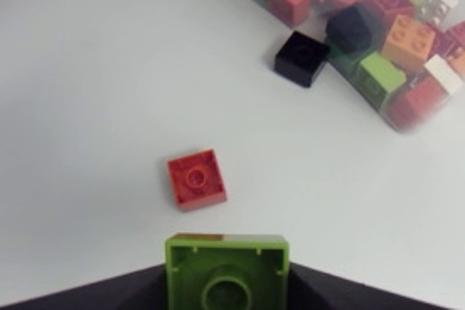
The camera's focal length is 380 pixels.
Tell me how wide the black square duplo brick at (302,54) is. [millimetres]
33 millimetres.
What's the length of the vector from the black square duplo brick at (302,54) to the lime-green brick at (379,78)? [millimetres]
63 millimetres.
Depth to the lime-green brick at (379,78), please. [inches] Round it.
10 inches.
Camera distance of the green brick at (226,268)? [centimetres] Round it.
10 centimetres.
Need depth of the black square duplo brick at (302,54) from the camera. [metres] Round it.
0.28 metres.
